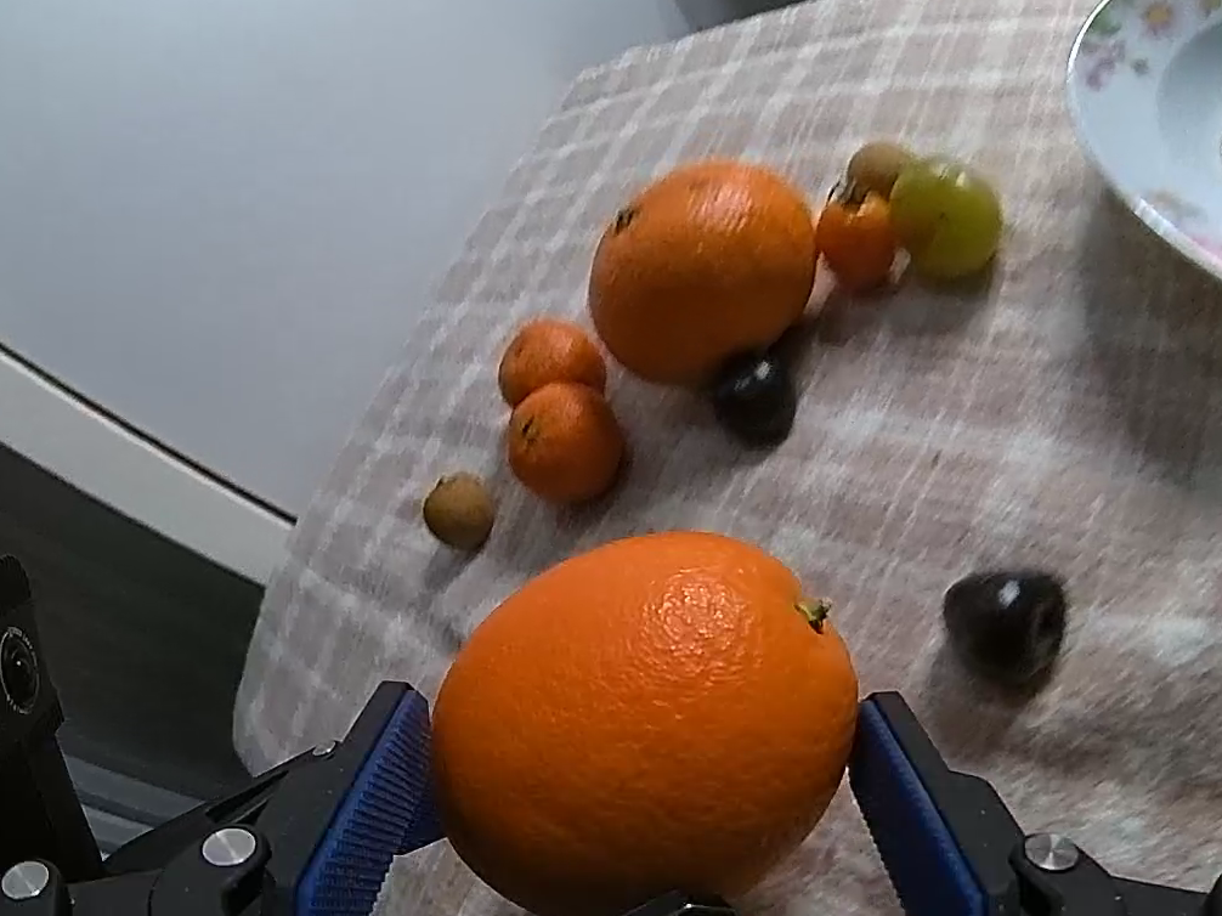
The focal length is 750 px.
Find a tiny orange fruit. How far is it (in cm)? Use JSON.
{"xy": [563, 439], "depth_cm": 23.4}
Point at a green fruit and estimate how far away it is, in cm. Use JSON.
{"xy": [946, 214], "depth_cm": 18.0}
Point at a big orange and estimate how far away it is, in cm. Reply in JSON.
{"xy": [643, 729], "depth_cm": 10.1}
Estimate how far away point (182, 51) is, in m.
0.289
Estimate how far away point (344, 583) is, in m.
0.328
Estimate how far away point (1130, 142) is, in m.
0.142
